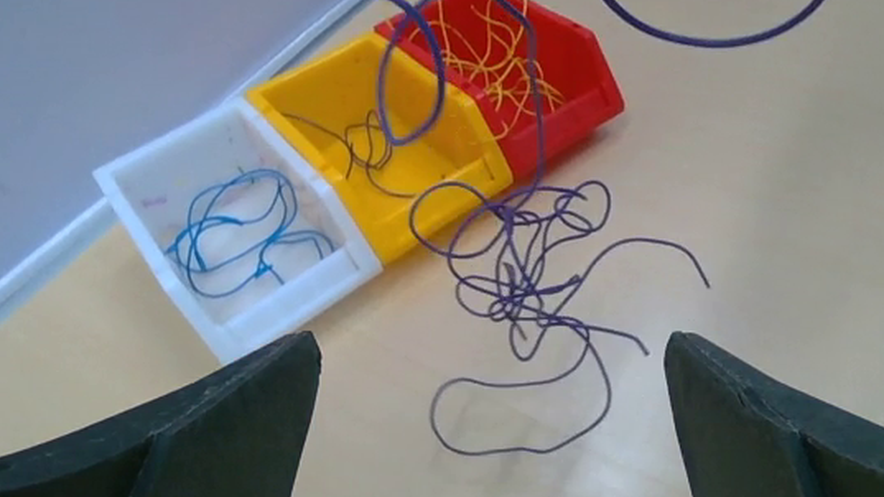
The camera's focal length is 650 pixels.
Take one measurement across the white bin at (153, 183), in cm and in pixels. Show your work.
Physical size: about 11.8 cm
Opposite edges: (154, 275), (315, 173)
Apparent size = sqrt((315 - 154)^2 + (275 - 173)^2) = 191 px
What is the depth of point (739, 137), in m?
0.537
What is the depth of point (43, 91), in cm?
48.7
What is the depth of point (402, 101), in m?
0.541
